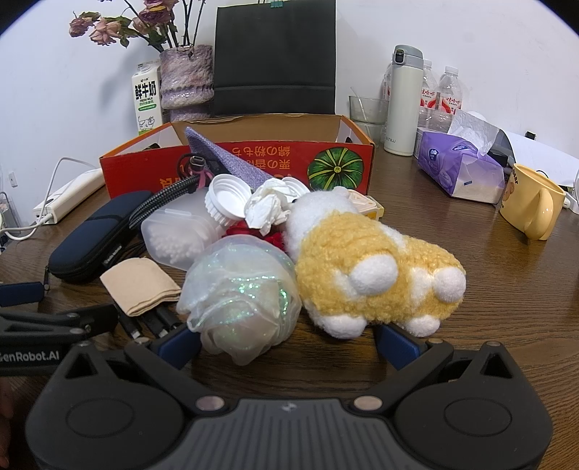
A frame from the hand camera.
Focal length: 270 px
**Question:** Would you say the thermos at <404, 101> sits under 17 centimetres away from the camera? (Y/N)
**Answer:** N

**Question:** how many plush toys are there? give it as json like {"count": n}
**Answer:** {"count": 1}

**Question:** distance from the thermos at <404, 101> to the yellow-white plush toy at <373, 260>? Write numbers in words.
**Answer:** forty-six centimetres

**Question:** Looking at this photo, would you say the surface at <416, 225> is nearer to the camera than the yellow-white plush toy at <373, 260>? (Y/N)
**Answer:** N

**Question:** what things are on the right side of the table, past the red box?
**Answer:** yellow mug, purple tissue pack, white thermos, clear plastic bottles

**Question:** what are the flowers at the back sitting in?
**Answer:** a vase

